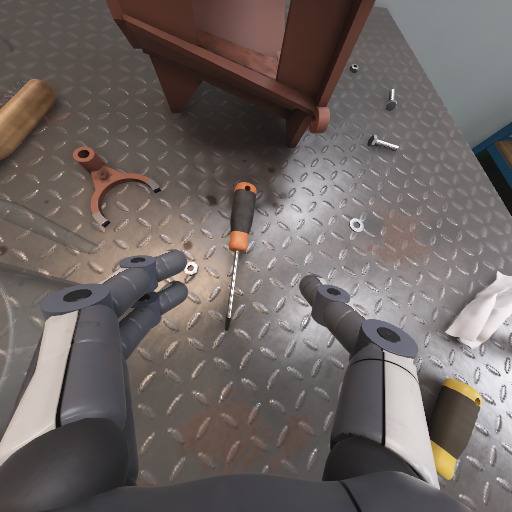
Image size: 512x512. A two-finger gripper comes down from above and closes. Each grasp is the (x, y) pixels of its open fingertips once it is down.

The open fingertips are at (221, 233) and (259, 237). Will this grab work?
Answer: Yes

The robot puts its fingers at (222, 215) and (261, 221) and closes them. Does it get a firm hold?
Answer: Yes

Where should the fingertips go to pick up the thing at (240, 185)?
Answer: [[221, 252], [253, 256]]

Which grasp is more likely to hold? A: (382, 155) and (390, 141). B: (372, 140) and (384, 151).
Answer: A

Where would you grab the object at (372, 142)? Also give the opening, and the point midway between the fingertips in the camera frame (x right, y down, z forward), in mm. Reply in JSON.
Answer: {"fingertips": [[379, 135], [383, 157]], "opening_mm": 54, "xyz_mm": [242, -212, 353]}

